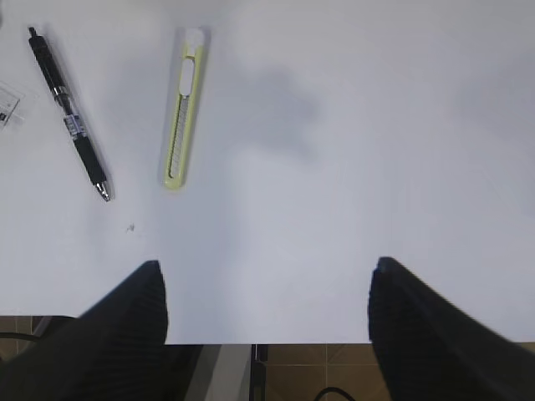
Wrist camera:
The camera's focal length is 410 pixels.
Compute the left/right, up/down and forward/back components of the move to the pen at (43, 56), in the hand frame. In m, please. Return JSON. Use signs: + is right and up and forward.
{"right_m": -0.166, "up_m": 0.032, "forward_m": 0.236}
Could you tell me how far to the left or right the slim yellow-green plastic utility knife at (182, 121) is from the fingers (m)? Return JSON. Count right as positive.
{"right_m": -0.062}
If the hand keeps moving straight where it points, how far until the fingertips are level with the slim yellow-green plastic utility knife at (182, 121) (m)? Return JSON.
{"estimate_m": 0.220}
